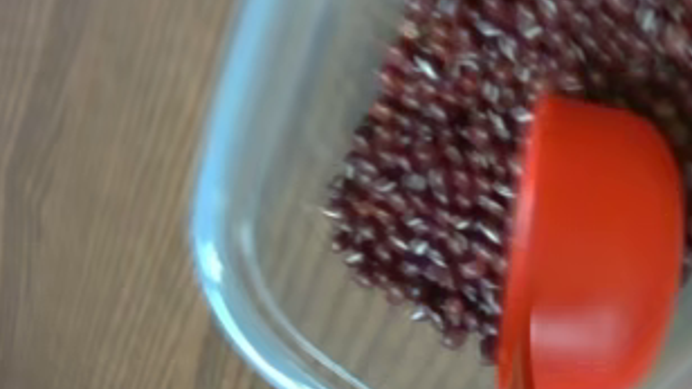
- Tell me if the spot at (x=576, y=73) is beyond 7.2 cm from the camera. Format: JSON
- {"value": true}
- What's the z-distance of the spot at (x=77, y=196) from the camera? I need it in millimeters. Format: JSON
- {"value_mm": 310}
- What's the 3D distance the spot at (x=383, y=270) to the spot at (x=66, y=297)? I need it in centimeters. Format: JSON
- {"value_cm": 19.3}
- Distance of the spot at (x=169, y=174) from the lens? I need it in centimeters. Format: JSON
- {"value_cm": 28.1}
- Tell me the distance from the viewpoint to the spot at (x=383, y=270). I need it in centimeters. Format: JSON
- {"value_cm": 19.9}
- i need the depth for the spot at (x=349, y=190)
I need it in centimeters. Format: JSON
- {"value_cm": 19.8}
